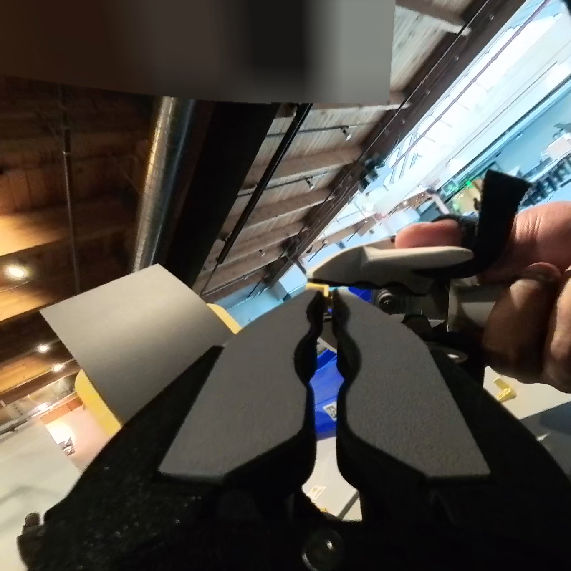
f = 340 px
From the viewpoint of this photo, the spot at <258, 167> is 5.26 metres away.
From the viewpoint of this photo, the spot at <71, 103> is 2.85 metres away.
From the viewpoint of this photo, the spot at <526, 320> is 0.13 metres away.
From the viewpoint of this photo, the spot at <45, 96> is 2.81 metres away.
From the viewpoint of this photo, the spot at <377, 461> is 0.06 metres away.
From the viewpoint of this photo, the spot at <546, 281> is 0.13 metres away.
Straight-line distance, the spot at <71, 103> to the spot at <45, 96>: 0.15 metres.
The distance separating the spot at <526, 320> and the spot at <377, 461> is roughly 0.12 metres.
